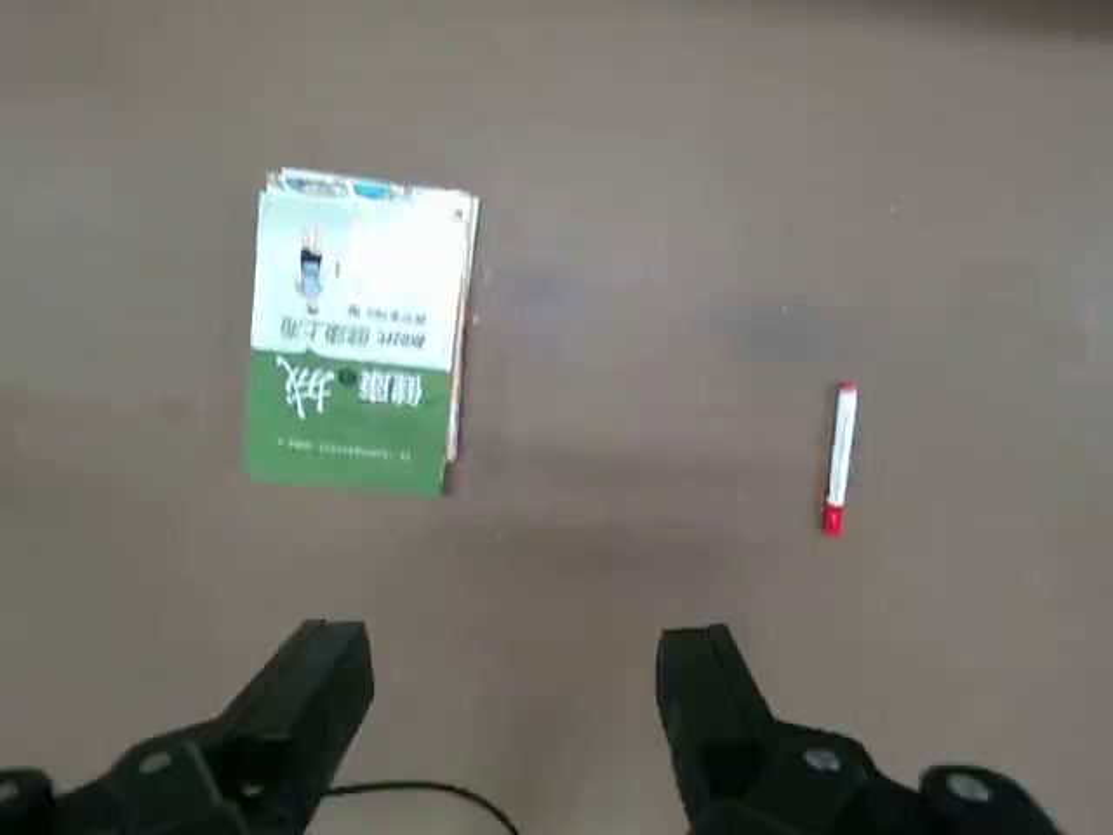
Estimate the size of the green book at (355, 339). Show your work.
Actual size: about 26.4 cm
Edge pixels: (342, 484), (371, 181)
Size in pixels = sqrt((371 - 342)^2 + (484 - 181)^2) = 304 px
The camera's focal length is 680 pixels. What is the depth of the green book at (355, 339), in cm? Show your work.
Depth = focal length * actual size / size in pixels = 680 * 26.4 / 304 = 59.1 cm
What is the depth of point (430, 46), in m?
0.574
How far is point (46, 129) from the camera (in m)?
0.584
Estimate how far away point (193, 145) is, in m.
0.586
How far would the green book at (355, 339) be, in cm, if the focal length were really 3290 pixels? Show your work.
Depth = focal length * actual size / size in pixels = 3290 * 26.4 / 304 = 285.7 cm
